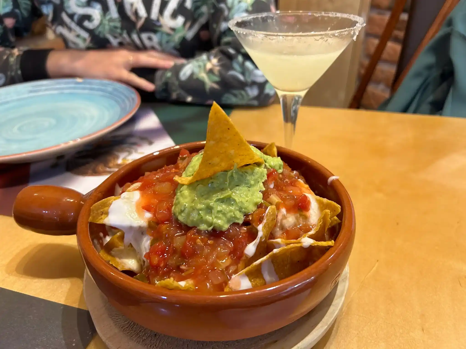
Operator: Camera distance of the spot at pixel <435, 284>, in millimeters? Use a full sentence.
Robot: In this image, the depth of the spot at pixel <435, 284> is roughly 368 mm.
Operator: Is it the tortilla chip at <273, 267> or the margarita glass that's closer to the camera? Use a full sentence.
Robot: Between the margarita glass and the tortilla chip at <273, 267>, the nearer to the camera turns out to be the tortilla chip.
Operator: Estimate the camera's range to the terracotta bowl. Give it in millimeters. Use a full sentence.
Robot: The z-distance from the camera to the terracotta bowl is 287 mm.
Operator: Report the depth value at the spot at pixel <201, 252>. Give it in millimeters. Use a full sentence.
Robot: Looking through the camera, the spot at pixel <201, 252> is about 319 mm away.
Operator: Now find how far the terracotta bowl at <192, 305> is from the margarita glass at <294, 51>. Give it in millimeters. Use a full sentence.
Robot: As the crow flies, the margarita glass at <294, 51> to the terracotta bowl at <192, 305> is 268 mm.
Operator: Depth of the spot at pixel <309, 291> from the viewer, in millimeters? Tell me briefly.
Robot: The spot at pixel <309, 291> sits 300 mm from the camera.
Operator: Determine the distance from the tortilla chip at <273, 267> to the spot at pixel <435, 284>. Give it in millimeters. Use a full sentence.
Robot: The actual distance between the tortilla chip at <273, 267> and the spot at pixel <435, 284> is close to 131 mm.
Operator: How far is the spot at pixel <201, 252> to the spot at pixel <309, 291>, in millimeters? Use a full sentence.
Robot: Going straight from the spot at pixel <201, 252> to the spot at pixel <309, 291> covers 69 mm.
